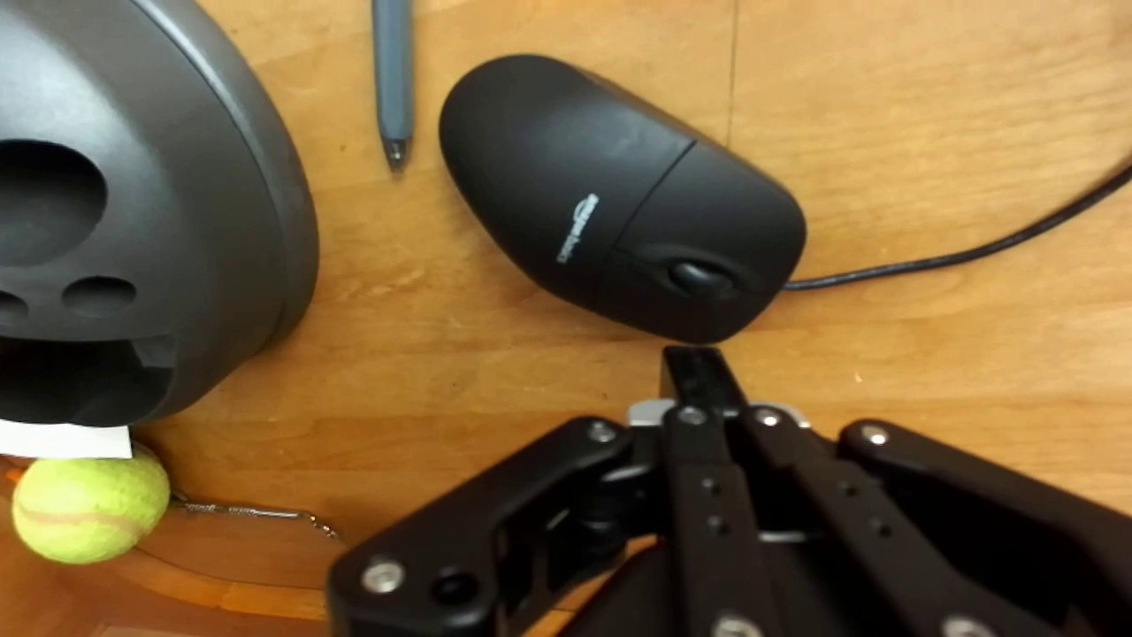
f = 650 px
From the camera's viewpoint, the closer of the mouse at 609,195 and the wooden desk at 936,372 is the mouse.
The mouse at 609,195 has a width of 5.7cm.
In real life, the mouse at 609,195 is about 10.4cm long.
